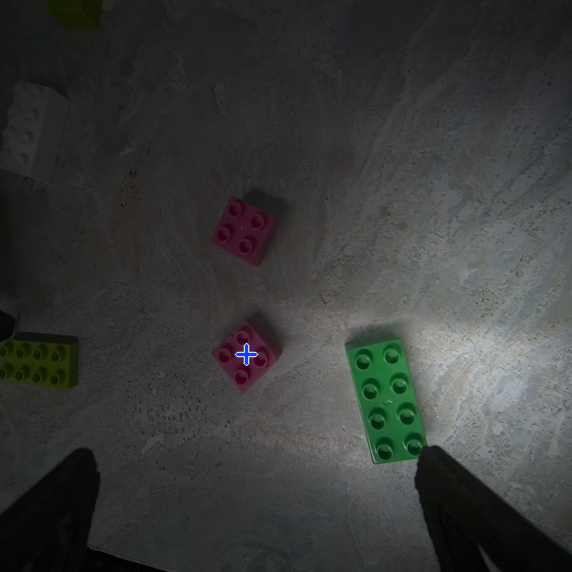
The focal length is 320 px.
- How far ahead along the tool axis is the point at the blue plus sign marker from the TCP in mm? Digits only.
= 100
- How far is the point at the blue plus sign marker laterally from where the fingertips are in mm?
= 5 to the left
